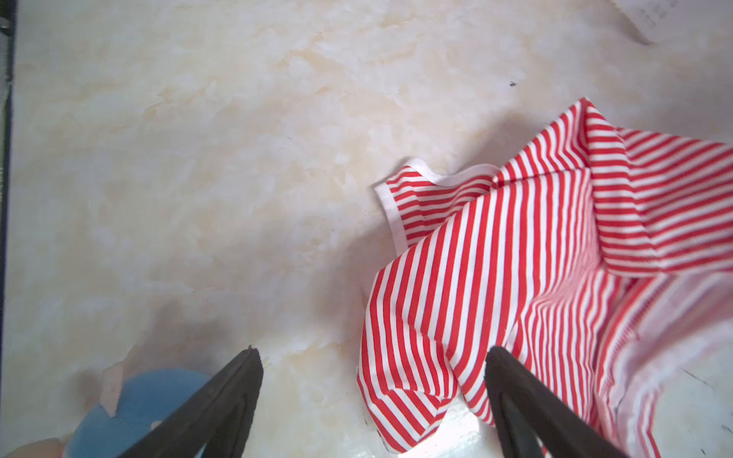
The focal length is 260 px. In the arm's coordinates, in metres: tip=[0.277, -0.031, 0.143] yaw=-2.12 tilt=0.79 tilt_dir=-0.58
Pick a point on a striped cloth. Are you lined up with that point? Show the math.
Striped cloth: pixel (566, 258)
Going straight down, the gripper lands at: (364, 342)
Gap right in the image ≈ 0.155 m
Gap up in the image ≈ 0.056 m
Image right, in the arm's axes = (cos(yaw), sin(yaw)) = (cos(-2.12), sin(-2.12)) = (-0.522, -0.853)
Image up, in the arm's axes = (-sin(yaw), cos(yaw)) = (0.853, -0.522)
Move = gap right × image right + gap up × image up = 0.155 × (-0.522, -0.853) + 0.056 × (0.853, -0.522) = (-0.033, -0.161) m
New position = tip + move = (0.277, -0.031) + (-0.033, -0.161) = (0.244, -0.192) m
Length of the move = √((-0.033)² + (-0.161)²) = 0.164 m
Lined up (within 0.02 m)? 0.164 ≥ 0.02, so no
